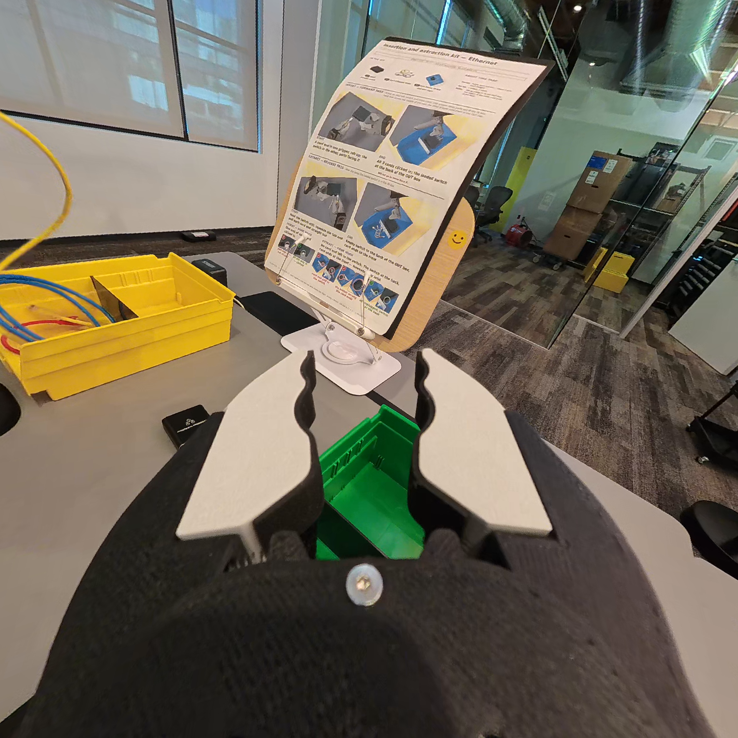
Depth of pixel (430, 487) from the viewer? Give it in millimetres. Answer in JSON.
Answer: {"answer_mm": 71}
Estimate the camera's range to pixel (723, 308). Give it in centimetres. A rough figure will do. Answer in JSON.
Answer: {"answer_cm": 317}
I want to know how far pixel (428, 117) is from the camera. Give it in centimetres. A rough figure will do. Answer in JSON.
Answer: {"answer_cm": 43}
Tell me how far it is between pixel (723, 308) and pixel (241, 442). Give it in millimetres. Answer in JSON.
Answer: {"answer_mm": 4838}
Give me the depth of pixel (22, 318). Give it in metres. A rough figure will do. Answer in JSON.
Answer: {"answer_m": 0.49}
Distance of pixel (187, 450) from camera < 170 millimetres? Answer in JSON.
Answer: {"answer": true}
